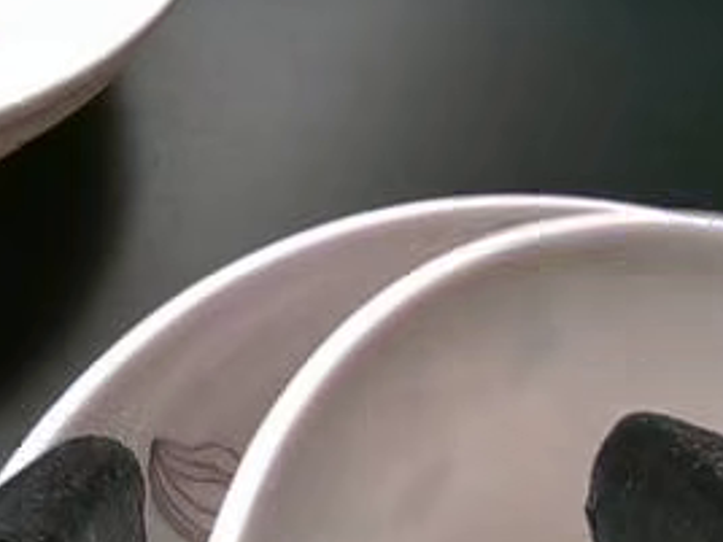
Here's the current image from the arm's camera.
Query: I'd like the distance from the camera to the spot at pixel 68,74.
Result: 0.147 metres
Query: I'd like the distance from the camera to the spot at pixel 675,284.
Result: 0.146 metres
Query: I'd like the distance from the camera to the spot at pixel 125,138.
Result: 0.198 metres
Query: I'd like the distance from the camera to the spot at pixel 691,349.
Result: 0.151 metres
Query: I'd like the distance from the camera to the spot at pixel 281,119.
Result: 0.223 metres
